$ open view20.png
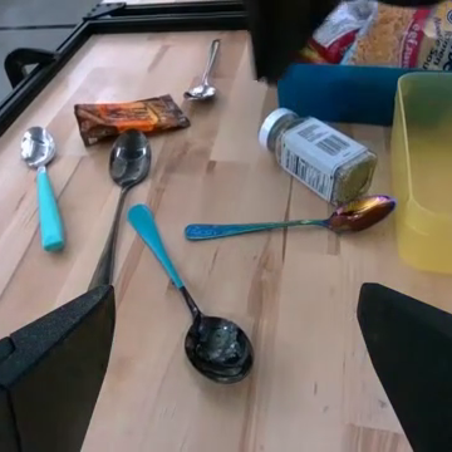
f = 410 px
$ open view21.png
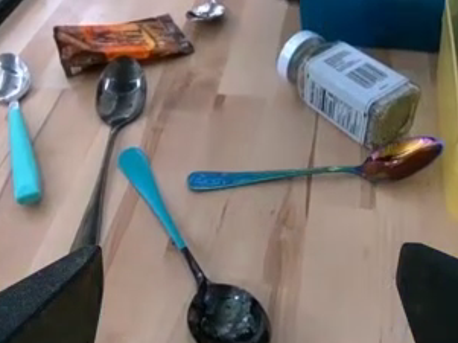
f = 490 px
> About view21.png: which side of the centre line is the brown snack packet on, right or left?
left
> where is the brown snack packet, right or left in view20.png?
left
